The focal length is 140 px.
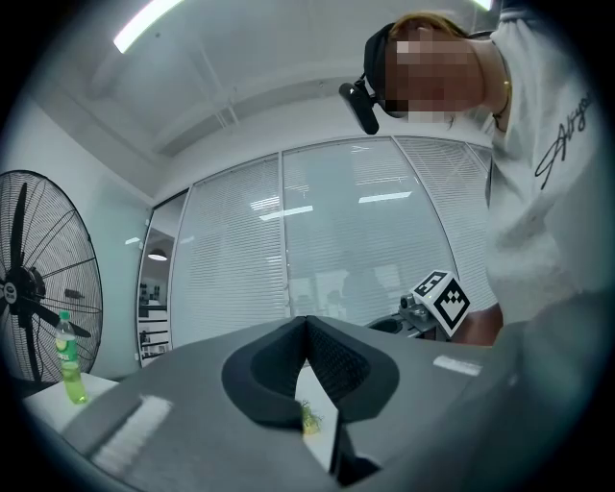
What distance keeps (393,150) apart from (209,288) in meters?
1.929

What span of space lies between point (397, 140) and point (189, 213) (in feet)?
7.280

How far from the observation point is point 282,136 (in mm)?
1340

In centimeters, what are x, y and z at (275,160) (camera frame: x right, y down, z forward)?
(-31.0, -79.8, 124.4)

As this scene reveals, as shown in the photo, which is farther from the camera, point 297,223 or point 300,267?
point 297,223

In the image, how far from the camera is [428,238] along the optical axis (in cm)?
79.1

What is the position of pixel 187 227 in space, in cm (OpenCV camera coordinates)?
(-118.7, -17.7, 118.9)

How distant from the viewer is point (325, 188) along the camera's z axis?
3.388 feet

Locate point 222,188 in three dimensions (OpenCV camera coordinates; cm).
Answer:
(-84.4, -55.7, 125.9)

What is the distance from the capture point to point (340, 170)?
1.071m

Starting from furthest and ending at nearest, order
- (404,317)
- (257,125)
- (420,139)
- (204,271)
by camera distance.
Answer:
(257,125) > (420,139) > (204,271) > (404,317)

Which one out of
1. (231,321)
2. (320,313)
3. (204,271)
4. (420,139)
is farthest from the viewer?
(420,139)

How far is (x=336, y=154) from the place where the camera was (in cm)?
114.2

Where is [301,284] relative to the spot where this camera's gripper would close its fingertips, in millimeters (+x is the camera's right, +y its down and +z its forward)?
(-48, 182, 726)

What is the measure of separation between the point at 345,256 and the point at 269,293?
1.693 feet

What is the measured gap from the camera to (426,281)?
209 mm

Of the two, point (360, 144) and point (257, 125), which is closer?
point (360, 144)

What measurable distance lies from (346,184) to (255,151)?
1052 millimetres

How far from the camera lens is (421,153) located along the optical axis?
3.371 ft

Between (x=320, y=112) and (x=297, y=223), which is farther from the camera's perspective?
(x=320, y=112)

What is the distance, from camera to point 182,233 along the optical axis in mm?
1184

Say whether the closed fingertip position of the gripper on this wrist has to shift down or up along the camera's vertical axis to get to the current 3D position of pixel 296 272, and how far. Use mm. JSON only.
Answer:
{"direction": "down", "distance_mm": 112}

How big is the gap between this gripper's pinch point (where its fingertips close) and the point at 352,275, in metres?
0.748

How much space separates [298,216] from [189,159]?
2.115m

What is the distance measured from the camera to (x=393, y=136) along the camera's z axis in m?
1.122

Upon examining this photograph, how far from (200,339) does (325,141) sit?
197.9 centimetres

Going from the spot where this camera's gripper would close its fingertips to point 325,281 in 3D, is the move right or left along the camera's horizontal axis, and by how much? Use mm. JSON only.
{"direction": "right", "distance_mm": 92}
